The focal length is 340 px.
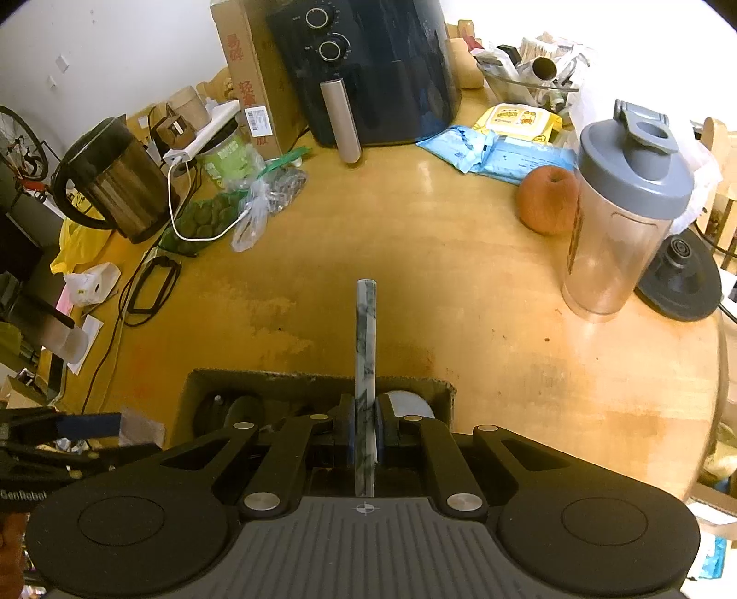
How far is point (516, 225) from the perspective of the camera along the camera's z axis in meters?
0.370

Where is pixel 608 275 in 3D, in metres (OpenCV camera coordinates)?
(0.199, -0.037, 0.229)

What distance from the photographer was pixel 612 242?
0.656 feet

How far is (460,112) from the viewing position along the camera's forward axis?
0.526 meters

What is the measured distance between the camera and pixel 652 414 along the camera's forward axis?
0.734 feet

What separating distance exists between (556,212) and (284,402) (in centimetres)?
33.6

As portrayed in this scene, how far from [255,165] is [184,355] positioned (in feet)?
1.107

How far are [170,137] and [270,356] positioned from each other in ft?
1.282

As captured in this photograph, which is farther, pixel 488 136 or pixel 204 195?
pixel 204 195

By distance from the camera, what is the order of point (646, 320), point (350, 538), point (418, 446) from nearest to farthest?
point (350, 538)
point (418, 446)
point (646, 320)

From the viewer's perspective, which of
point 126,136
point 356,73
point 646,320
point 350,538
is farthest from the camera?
point 126,136

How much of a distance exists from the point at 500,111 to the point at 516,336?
1.214ft

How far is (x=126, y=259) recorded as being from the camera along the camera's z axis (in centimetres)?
60.4

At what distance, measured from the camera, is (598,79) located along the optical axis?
0.247 m

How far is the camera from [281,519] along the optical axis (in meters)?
0.051

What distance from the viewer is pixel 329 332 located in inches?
14.38

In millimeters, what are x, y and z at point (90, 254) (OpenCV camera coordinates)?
(-656, -158, 625)

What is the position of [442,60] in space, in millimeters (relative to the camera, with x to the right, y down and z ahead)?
(120, -395, 407)

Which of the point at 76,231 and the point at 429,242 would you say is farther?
the point at 76,231

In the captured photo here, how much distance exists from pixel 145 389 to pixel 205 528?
456 millimetres

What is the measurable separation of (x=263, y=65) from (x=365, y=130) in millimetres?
202

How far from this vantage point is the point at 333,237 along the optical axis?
439 mm

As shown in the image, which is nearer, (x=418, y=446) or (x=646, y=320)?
(x=418, y=446)
